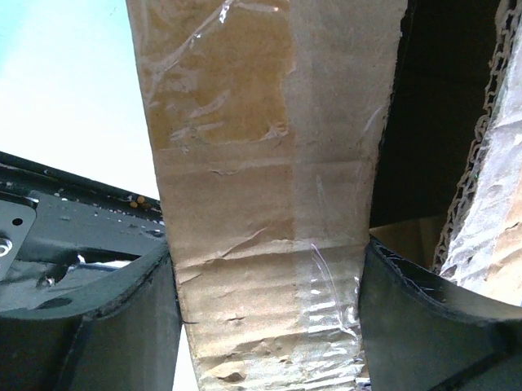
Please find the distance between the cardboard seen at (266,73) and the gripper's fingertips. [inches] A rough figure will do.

Around 3 in

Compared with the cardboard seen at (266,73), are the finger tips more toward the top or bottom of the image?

Bottom

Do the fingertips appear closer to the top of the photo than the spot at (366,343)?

Yes

